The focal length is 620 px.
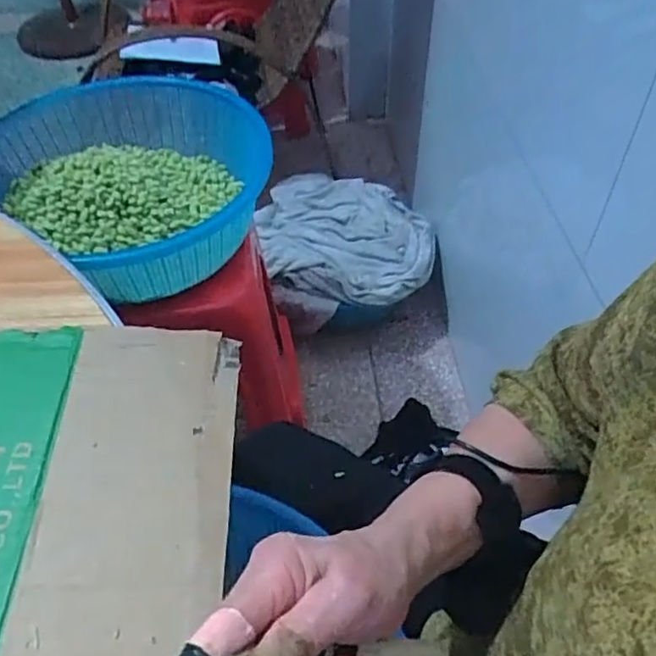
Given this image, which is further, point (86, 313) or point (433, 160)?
point (433, 160)

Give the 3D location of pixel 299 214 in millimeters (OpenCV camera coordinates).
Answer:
(-65, -260, 1412)

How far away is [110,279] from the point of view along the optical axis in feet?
2.452

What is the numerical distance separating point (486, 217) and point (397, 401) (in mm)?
479

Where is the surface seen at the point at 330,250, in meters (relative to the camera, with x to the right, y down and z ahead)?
(0.006, -0.166, 1.325)

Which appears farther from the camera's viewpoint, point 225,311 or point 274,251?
point 274,251

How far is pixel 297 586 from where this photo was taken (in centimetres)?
28.9

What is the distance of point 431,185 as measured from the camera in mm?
1444

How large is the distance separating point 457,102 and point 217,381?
3.485ft

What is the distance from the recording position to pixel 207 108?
96.8 centimetres

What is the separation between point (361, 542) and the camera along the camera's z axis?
314 millimetres

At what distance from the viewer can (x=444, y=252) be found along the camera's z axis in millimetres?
1406

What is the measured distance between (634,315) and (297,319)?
1015 millimetres

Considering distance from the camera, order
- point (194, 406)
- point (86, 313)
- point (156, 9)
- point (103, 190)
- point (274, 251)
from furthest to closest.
point (156, 9), point (274, 251), point (103, 190), point (86, 313), point (194, 406)

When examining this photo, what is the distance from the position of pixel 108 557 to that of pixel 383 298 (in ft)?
3.194

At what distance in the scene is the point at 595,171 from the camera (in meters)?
1.392

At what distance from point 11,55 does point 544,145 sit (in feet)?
6.181

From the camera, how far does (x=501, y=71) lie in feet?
4.065

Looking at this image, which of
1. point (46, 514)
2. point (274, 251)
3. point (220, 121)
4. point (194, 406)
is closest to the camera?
point (46, 514)

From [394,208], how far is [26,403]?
1110mm

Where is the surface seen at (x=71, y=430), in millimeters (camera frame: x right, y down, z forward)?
(-169, 68, 411)

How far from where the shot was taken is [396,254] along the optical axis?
1342 mm

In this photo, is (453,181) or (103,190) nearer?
(103,190)
